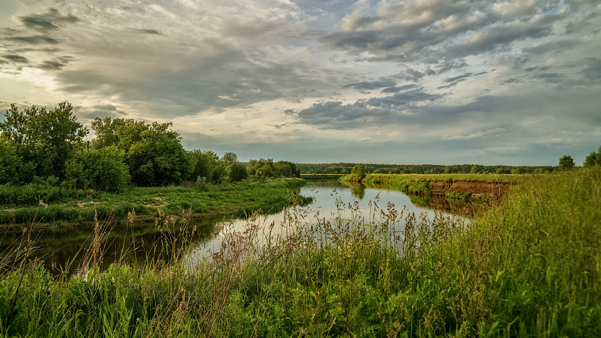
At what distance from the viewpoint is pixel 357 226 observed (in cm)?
571

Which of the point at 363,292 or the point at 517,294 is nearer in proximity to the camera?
the point at 517,294

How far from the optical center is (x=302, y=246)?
5.53 meters

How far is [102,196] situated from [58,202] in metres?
2.98

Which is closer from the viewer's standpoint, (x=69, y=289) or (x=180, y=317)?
(x=180, y=317)

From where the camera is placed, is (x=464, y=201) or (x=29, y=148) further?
(x=464, y=201)

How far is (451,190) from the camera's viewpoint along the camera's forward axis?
120 feet

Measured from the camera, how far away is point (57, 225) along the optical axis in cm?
1552

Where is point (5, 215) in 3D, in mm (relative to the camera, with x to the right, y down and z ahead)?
(-14806, 2336, 15188)

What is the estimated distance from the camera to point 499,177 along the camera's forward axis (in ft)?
84.0

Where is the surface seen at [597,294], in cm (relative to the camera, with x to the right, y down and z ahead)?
(252, 107, 257)

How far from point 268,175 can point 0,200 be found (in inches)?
2311

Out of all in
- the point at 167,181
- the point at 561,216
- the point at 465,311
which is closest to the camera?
the point at 465,311

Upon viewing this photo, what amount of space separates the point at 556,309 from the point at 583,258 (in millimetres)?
1598

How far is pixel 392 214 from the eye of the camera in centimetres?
518

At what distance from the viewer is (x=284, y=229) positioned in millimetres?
12969

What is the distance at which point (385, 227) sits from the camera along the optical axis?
570cm

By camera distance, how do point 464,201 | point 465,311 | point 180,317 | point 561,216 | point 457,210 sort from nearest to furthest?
point 465,311 → point 180,317 → point 561,216 → point 457,210 → point 464,201

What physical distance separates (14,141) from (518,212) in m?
32.1

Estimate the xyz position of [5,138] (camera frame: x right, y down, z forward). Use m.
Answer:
(-22.09, -2.25, 22.70)

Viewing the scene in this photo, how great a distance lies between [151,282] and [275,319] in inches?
104

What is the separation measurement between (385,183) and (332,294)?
69.6m

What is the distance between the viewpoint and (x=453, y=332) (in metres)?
2.66
